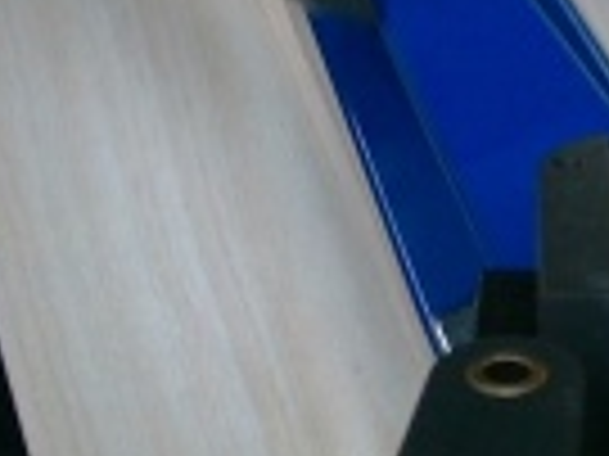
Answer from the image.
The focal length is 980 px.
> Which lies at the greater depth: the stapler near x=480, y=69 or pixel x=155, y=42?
pixel x=155, y=42
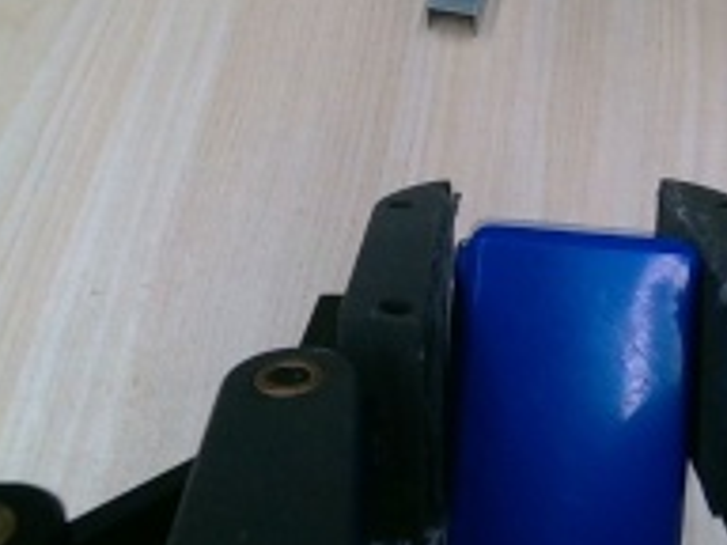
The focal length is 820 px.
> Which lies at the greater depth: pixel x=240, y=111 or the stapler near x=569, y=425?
pixel x=240, y=111
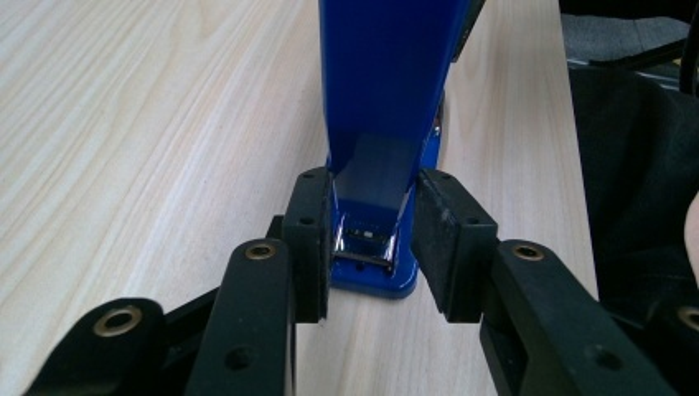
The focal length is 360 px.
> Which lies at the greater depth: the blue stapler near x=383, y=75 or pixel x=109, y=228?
pixel x=109, y=228
